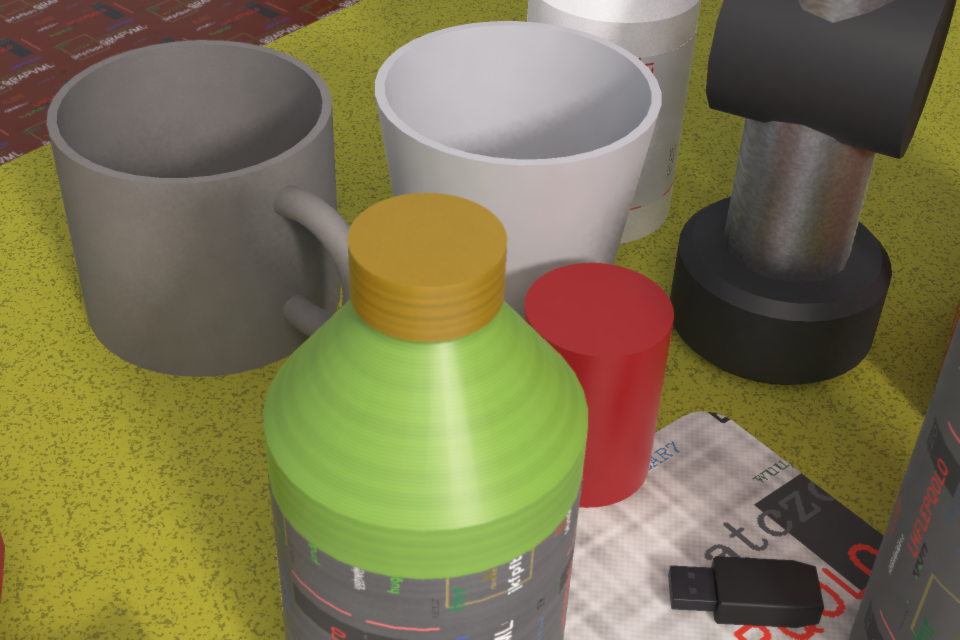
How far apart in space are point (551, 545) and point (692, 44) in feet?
0.81

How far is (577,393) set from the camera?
0.890 feet

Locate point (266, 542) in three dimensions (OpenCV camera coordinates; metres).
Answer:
(-0.062, 0.064, 0.374)

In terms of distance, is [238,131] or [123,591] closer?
[123,591]

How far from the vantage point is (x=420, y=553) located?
0.818 ft

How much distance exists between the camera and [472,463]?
0.806 feet

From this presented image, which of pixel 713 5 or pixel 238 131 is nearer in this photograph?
pixel 238 131

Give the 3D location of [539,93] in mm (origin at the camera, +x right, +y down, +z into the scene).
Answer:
(20, -76, 434)

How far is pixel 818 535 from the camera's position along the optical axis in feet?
1.24

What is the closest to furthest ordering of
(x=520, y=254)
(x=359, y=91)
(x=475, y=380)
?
1. (x=475, y=380)
2. (x=520, y=254)
3. (x=359, y=91)

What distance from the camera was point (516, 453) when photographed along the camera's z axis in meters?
0.25

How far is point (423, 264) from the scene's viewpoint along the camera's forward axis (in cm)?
23.7

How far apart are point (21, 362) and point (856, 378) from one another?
0.917 feet

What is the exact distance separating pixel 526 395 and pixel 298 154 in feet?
0.56

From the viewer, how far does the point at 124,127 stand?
45.0cm

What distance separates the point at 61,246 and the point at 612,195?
8.57 inches

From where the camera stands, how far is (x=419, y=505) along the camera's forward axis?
24.5 cm
